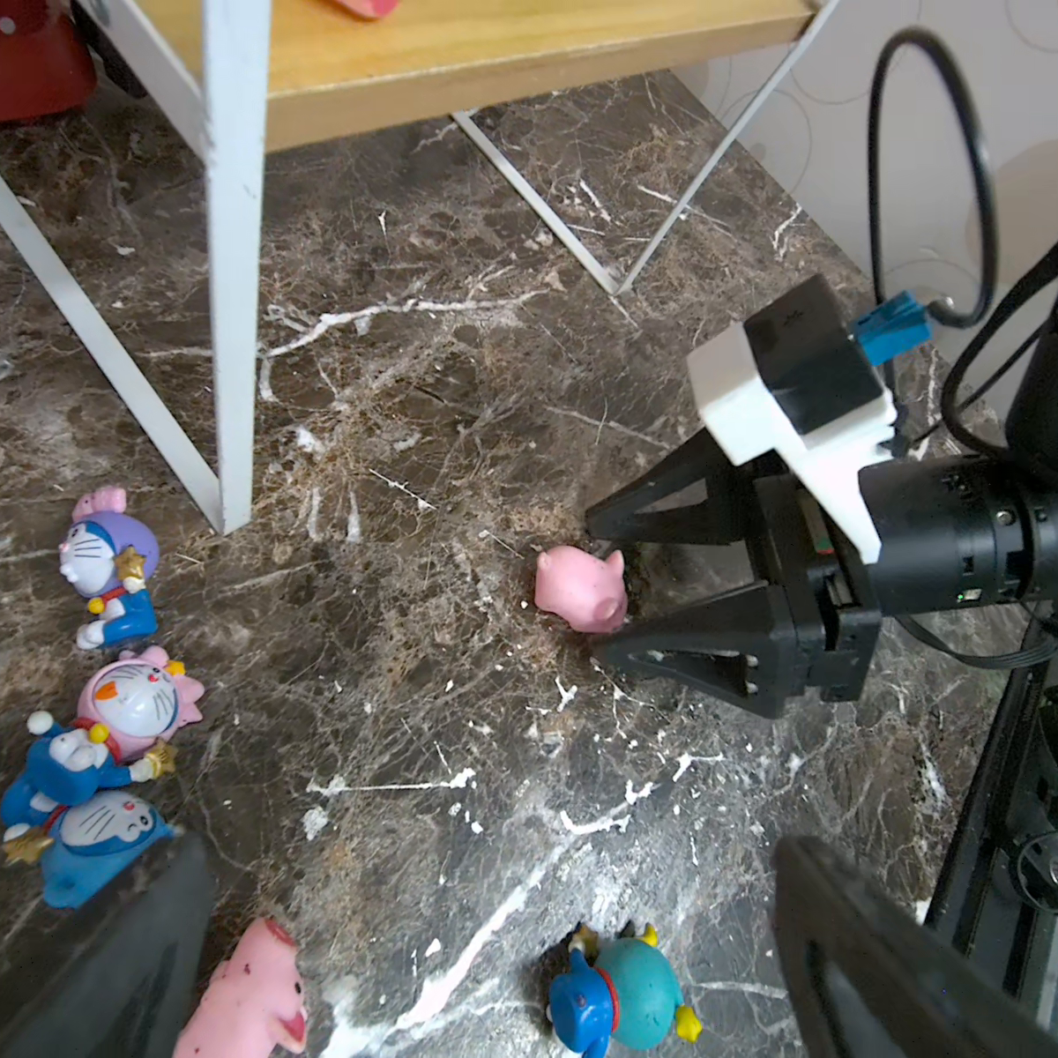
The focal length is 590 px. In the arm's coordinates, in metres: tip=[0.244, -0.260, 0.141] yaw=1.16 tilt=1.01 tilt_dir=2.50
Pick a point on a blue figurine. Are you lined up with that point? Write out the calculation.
Blue figurine: at (619, 994)
Going straight down, the gripper lands at: (355, 870)
Offset right in the image: about 0.088 m
Offset up in the image: about -0.035 m
Image right, in the arm's axes = (cos(yaw), sin(yaw)) = (cos(1.16), sin(1.16)) = (0.399, 0.917)
Image up, in the arm's axes = (-sin(yaw), cos(yaw)) = (-0.917, 0.399)
Move = offset right * image right + offset up * image up = 0.088 * (0.399, 0.917) + (-0.035) * (-0.917, 0.399) = (0.067, 0.067) m
New position = tip + move = (0.244, -0.260) + (0.067, 0.067) = (0.311, -0.193) m
Length of the move = sqrt(0.067^2 + 0.067^2) = 0.095 m
Lined up (within 0.02 m)? 0.095 >= 0.02, so no
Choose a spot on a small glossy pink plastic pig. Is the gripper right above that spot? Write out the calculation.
Small glossy pink plastic pig: at (577, 585)
Going straight down, the gripper lands at: (355, 870)
Offset right in the image: about 0.083 m
Offset up in the image: about 0.103 m
Image right, in the arm's axes = (cos(yaw), sin(yaw)) = (cos(1.16), sin(1.16)) = (0.399, 0.917)
Image up, in the arm's axes = (-sin(yaw), cos(yaw)) = (-0.917, 0.399)
Move = offset right * image right + offset up * image up = 0.083 * (0.399, 0.917) + 0.103 * (-0.917, 0.399) = (-0.061, 0.117) m
New position = tip + move = (0.244, -0.260) + (-0.061, 0.117) = (0.183, -0.143) m
Length of the move = sqrt((-0.061)^2 + 0.117^2) = 0.132 m
Lined up (within 0.02 m)? 0.132 >= 0.02, so no
